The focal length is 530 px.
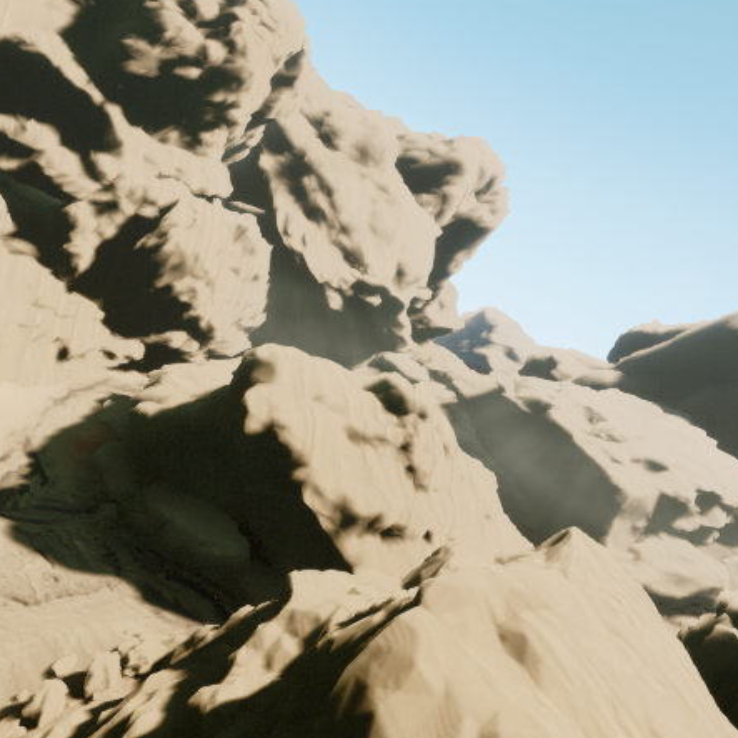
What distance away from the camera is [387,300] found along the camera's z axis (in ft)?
214

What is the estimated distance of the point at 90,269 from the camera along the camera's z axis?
42.9 m

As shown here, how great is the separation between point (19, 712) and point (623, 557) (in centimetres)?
4521

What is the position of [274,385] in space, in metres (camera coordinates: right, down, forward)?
(-4.88, 0.85, 27.16)

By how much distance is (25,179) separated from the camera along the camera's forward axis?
1637 inches

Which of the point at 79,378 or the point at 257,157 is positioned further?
the point at 257,157

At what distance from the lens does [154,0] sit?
46002 mm

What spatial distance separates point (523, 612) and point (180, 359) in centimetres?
4792

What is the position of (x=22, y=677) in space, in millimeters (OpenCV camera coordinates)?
(-11216, 9960, 17113)

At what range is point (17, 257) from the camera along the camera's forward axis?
4022cm

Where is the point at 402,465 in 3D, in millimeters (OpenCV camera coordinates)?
(1776, 5220, 28948)

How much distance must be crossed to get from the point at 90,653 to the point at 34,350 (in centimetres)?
2768

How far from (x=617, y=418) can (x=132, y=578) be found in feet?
174

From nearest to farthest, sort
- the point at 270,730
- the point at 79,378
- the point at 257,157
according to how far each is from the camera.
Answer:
the point at 270,730, the point at 79,378, the point at 257,157

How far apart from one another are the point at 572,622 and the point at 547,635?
822 mm

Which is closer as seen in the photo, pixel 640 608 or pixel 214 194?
pixel 640 608

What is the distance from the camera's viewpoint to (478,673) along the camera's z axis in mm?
9692

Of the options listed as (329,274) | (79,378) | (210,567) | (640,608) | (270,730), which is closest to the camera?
(270,730)

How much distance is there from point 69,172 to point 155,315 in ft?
44.4

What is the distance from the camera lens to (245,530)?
28979 millimetres

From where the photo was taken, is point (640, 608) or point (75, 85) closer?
point (640, 608)

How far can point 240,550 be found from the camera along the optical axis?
2599 cm

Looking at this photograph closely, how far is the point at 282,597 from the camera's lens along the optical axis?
1637 cm
